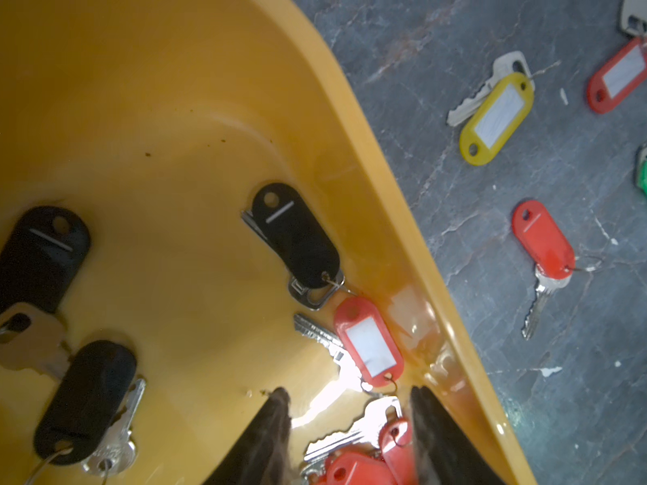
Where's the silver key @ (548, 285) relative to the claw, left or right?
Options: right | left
right
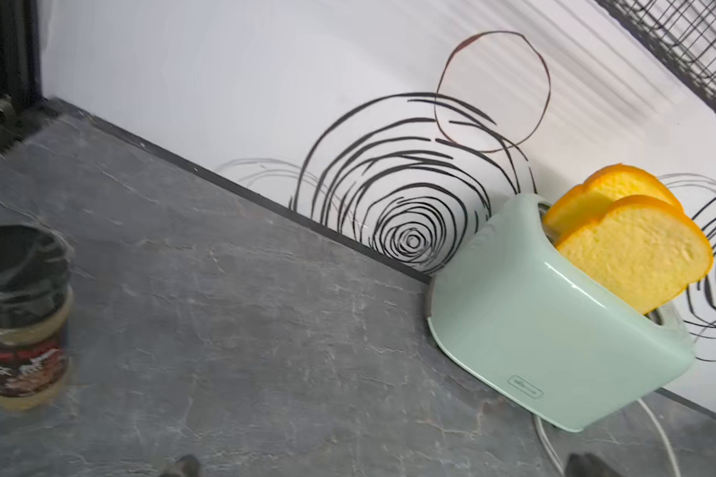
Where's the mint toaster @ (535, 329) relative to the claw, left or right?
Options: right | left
right
